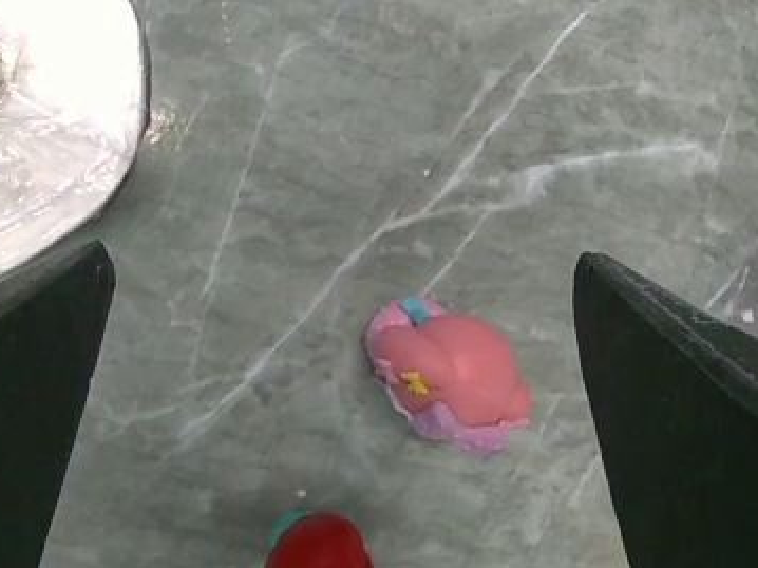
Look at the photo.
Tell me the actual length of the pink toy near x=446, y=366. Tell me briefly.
Probably 63 millimeters.
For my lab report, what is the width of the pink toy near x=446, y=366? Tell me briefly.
Best guess: 41 millimeters.
